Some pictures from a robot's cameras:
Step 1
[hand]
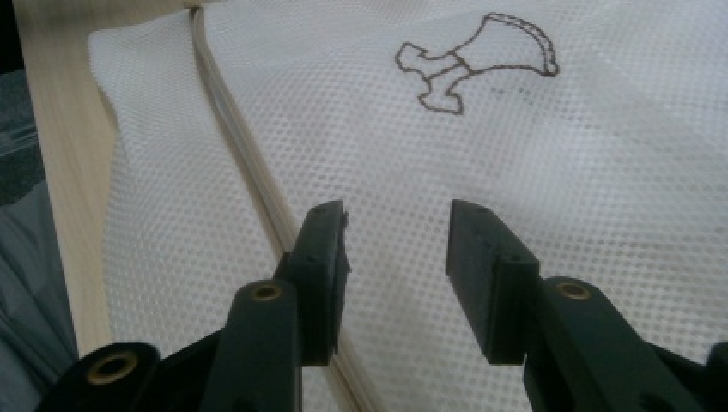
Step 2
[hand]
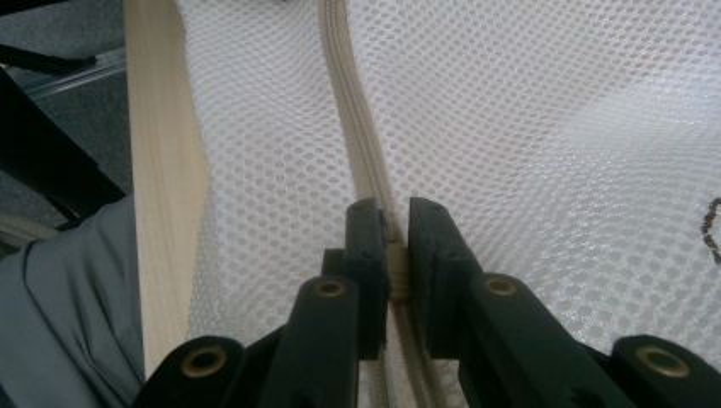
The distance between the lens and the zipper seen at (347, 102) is 16 centimetres.
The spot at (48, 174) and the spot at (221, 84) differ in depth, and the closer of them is the spot at (221, 84).
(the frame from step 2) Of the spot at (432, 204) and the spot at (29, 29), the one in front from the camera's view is the spot at (432, 204).
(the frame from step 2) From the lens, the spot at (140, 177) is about 19 centimetres away.
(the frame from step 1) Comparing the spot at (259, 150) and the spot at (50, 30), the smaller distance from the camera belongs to the spot at (259, 150).
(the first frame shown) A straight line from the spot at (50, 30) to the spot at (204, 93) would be 17 centimetres long.
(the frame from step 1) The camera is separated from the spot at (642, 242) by 16 centimetres.
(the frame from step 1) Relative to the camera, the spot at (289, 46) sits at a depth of 25 centimetres.
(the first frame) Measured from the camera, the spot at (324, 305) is 7 centimetres away.
